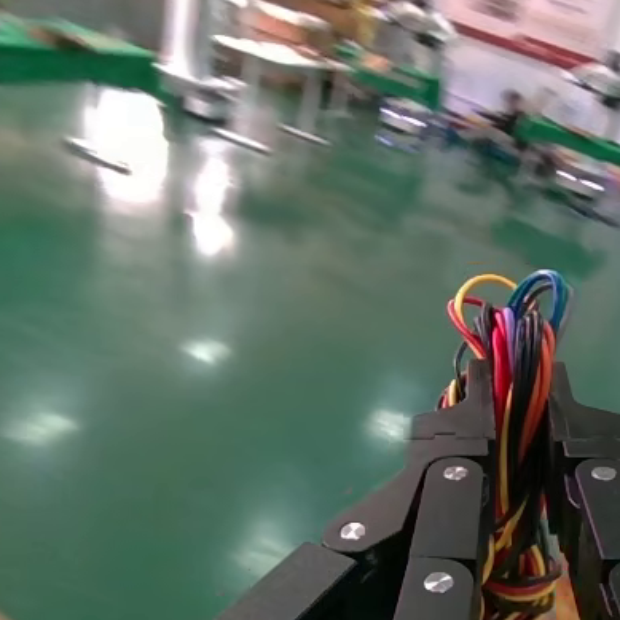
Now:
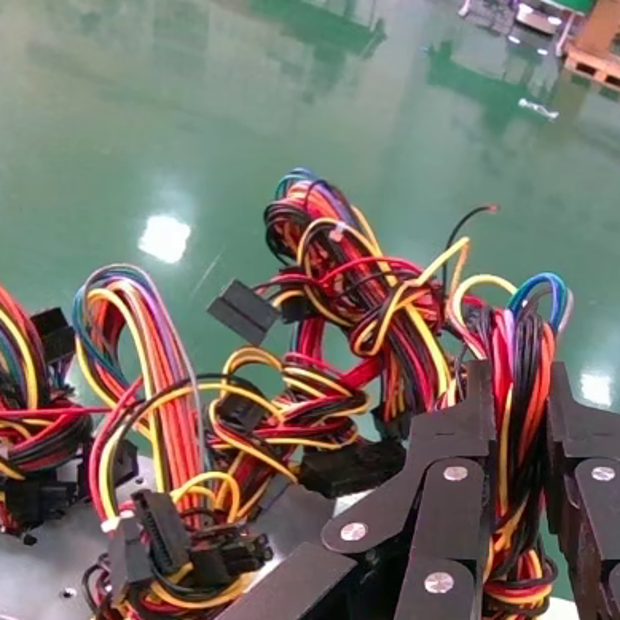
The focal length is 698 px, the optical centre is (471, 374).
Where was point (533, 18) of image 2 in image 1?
out of view
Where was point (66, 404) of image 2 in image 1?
hidden
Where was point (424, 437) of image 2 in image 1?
on the gripper
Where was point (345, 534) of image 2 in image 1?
on the gripper
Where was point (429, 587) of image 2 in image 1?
on the gripper
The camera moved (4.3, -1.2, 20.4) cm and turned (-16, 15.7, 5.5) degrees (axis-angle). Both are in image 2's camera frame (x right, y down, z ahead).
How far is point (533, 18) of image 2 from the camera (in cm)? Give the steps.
Same point in image 1: out of view, so can't triangulate
Depth by eye ≈ 502.3 cm
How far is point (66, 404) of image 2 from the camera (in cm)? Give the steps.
Same point in image 1: hidden, so can't triangulate
Depth by eye ≈ 25.5 cm
